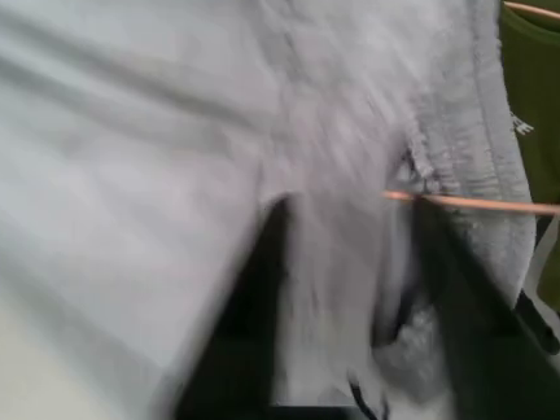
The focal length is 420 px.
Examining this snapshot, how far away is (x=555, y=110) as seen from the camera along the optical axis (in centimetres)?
44.7

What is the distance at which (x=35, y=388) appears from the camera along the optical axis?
51.96 inches

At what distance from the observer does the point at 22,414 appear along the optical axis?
1285 millimetres

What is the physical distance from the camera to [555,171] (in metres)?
0.51

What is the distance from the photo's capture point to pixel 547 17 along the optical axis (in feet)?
1.27

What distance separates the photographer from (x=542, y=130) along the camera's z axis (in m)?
0.48

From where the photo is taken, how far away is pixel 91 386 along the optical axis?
50.49 inches

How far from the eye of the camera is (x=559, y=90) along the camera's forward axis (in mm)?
426
